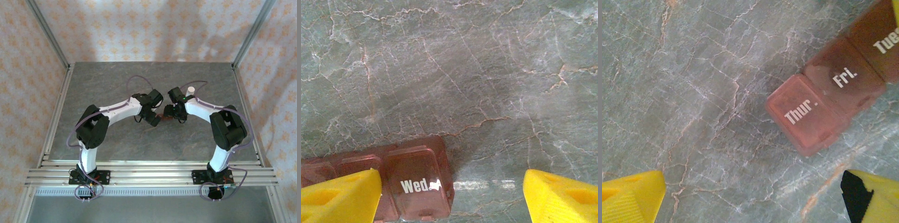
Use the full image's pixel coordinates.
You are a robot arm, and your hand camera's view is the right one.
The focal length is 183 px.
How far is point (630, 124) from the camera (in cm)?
14.4
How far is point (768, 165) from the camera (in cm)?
13.5
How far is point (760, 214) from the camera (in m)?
0.14
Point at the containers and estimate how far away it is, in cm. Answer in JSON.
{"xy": [820, 109], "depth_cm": 10.1}
